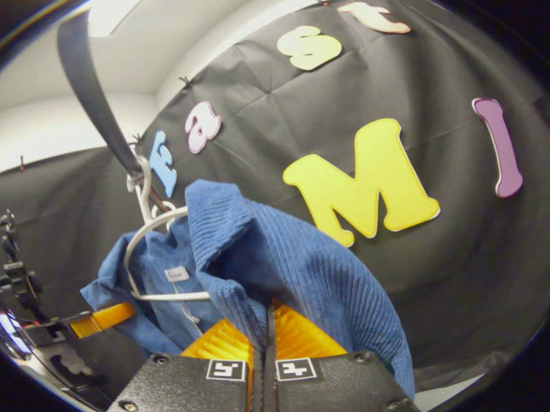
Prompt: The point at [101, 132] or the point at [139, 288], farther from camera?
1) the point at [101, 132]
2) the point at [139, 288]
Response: 2

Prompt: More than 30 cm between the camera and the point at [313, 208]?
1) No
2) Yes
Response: 2

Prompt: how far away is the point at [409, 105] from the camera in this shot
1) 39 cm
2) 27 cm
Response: 1

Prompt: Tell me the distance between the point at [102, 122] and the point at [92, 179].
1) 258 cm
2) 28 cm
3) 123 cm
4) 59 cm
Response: 3

